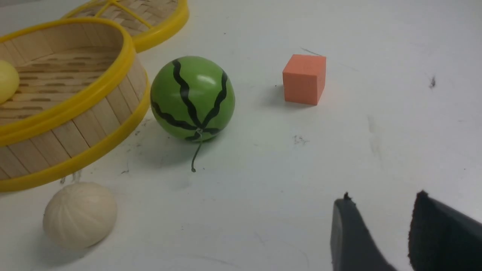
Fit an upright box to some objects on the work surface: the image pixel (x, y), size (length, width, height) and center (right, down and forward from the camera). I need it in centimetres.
1. beige round ball: [80, 215]; [4.8, 3.2, 4.4]; [-11.7, 6.4, 26.2] cm

